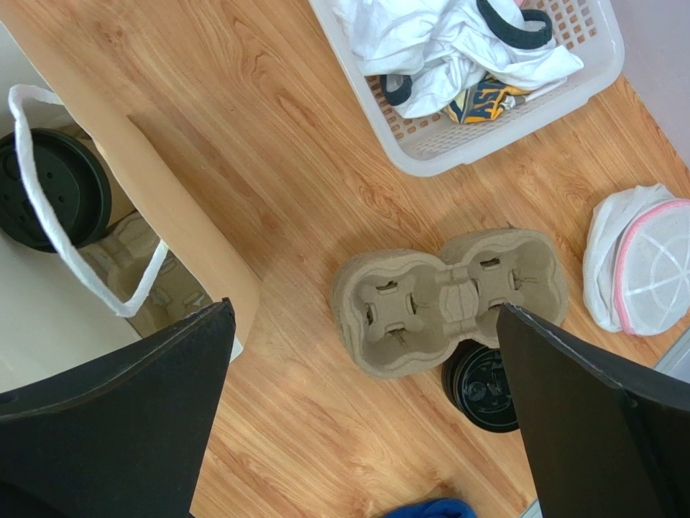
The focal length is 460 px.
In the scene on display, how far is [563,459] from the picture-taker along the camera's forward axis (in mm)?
98

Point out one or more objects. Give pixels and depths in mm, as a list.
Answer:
- cup carrier (451,296): 412 mm

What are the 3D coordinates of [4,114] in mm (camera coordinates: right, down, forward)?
(-237, -101, 331)

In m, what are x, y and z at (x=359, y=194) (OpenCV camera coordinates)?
(0.016, -0.069, 0.499)

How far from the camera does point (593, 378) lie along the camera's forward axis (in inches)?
3.30

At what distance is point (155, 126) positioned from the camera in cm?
46.0

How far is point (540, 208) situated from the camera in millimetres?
539

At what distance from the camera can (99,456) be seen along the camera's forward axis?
0.078 meters

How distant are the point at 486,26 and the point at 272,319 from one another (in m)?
0.363

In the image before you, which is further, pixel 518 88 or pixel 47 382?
pixel 518 88

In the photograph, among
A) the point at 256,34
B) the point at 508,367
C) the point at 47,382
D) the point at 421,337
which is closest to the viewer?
the point at 47,382

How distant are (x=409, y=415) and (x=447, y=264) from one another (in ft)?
0.654

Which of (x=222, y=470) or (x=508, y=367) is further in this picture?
(x=222, y=470)

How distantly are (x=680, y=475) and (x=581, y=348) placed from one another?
0.041 meters

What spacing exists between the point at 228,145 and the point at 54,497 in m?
0.437

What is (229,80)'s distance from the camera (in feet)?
1.543

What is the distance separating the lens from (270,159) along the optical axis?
481mm

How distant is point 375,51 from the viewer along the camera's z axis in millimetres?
432
